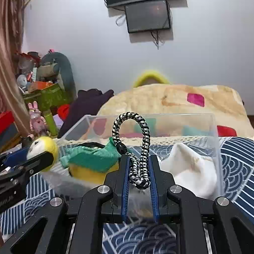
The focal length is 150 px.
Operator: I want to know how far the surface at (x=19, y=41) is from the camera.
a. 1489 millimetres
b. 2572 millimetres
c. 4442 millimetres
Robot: a
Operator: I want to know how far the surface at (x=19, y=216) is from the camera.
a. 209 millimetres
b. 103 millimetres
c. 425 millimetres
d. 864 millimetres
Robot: a
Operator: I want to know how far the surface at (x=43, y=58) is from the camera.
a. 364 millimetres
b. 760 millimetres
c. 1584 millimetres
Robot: c
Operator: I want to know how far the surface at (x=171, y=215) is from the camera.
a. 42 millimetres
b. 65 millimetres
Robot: b
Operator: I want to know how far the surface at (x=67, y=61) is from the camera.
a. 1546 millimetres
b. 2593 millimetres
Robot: a
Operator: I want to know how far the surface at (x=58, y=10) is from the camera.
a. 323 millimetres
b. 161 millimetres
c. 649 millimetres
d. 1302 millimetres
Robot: d
